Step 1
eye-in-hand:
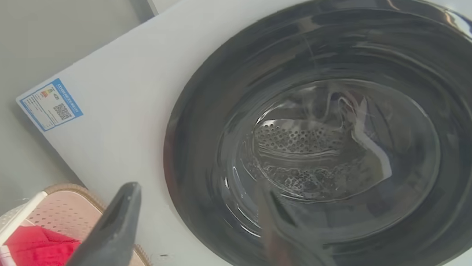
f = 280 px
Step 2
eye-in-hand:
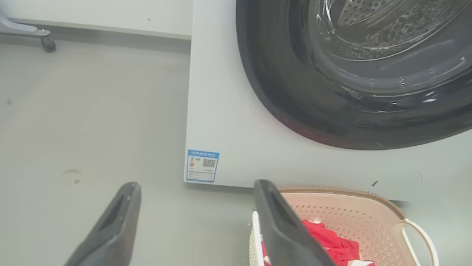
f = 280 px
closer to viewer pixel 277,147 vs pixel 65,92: pixel 277,147
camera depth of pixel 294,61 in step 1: 36.1 cm
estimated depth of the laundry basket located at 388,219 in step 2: 56.5 cm
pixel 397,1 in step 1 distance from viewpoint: 31.9 cm
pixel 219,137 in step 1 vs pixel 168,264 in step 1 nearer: pixel 219,137 in step 1
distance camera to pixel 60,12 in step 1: 68.0 cm
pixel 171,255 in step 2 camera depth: 55.7 cm
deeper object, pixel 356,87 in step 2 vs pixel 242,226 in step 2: pixel 242,226 in step 2
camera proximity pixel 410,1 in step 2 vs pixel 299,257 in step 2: pixel 299,257 in step 2
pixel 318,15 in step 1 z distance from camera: 33.0 cm
